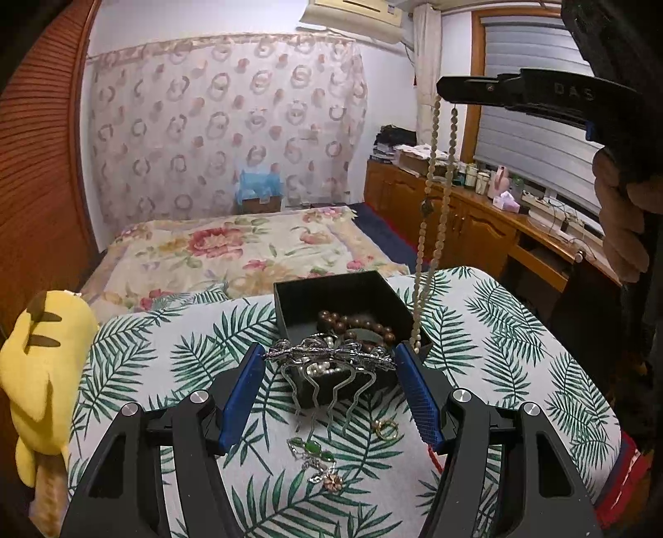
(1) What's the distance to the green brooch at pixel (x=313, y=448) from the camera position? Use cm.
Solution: 18.1 centimeters or so.
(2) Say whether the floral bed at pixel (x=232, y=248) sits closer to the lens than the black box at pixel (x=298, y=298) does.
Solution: no
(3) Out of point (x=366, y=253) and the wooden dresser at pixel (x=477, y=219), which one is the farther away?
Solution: I think the wooden dresser at pixel (x=477, y=219).
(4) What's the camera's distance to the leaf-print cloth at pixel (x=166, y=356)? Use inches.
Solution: That's 9.3 inches.
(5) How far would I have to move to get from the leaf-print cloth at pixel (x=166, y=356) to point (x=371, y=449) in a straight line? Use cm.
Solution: Straight line: 23.7 centimeters.
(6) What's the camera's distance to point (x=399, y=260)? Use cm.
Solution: Around 105.5 centimeters.
